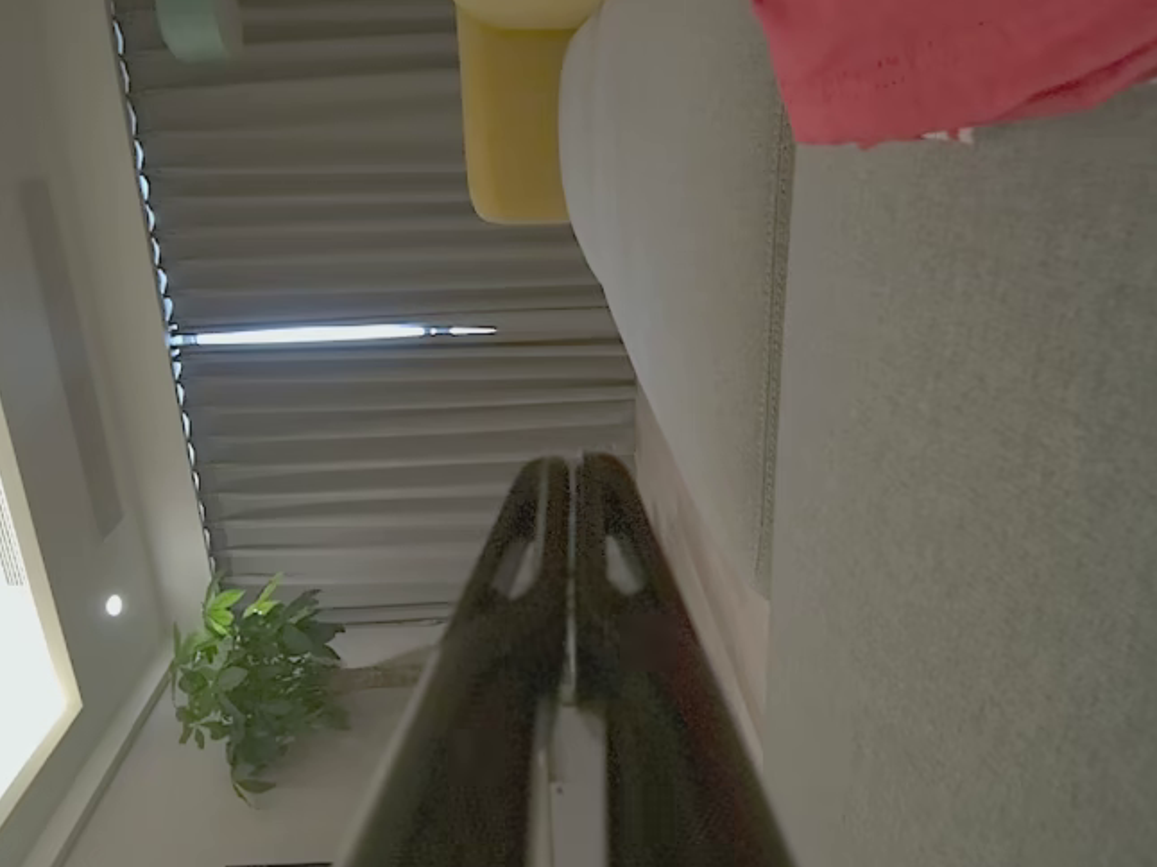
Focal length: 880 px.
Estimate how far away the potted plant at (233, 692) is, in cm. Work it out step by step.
Actual size ≈ 68.6 cm
Edge pixels: (181, 735), (323, 620)
Size in the image = sqrt((323 - 181)^2 + (735 - 620)^2) = 183 px
Distance from the camera = focal length * actual size / size in the image = 880 * 68.6 / 183 = 329.9 cm
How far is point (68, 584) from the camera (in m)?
3.457
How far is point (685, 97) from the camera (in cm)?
66.3
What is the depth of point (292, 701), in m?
3.372
